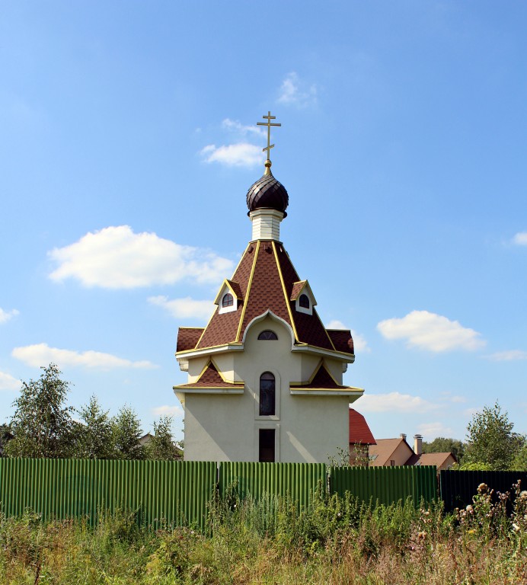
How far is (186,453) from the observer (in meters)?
18.4

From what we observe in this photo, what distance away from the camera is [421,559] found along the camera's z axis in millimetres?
6727

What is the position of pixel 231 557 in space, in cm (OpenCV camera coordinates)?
(-45, 376, 845)

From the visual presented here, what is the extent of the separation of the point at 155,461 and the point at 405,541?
502 centimetres

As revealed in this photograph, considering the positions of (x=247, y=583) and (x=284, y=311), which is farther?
(x=284, y=311)

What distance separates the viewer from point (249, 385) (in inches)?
762

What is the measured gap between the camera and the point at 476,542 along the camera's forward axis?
25.4 feet

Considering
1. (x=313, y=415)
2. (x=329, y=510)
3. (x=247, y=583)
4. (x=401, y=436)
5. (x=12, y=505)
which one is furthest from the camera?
(x=401, y=436)

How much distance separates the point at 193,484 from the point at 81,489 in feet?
7.85

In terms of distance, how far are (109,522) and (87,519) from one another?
1.03 m

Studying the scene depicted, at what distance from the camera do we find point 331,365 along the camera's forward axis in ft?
69.6

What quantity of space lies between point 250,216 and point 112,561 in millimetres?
16482

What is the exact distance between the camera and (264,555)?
838 cm

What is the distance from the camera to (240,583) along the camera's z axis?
7734mm

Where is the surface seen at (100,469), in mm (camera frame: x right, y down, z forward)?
(-3333, 3613, 12133)

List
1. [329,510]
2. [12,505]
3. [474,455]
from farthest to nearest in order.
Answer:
1. [474,455]
2. [12,505]
3. [329,510]

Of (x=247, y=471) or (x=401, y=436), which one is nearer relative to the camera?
(x=247, y=471)

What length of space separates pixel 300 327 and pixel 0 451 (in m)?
21.2

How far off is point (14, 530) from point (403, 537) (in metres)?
6.65

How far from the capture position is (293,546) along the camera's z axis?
9.73m

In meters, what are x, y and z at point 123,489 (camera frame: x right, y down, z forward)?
(-2.81, 3.95, 11.95)

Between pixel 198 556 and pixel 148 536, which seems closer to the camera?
pixel 198 556

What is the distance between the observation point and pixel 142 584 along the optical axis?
7633mm
